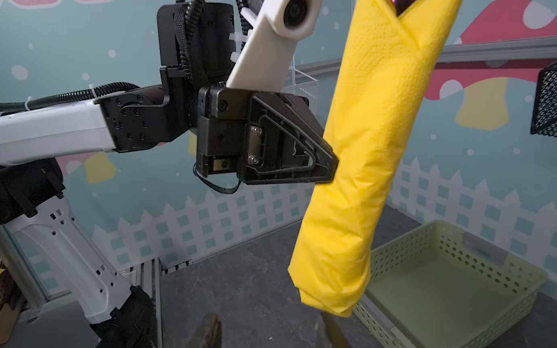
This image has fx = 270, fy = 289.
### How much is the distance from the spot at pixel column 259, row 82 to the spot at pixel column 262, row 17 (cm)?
About 4.0 centimetres.

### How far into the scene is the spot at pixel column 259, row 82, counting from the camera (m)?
Approximately 0.204 metres.

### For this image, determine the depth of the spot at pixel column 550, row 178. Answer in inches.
Looks like 20.7 inches.

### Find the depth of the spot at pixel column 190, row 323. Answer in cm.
I'd say 57.5 centimetres.

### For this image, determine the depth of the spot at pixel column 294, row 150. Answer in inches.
8.4 inches.

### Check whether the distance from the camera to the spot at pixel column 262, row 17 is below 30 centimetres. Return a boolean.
true

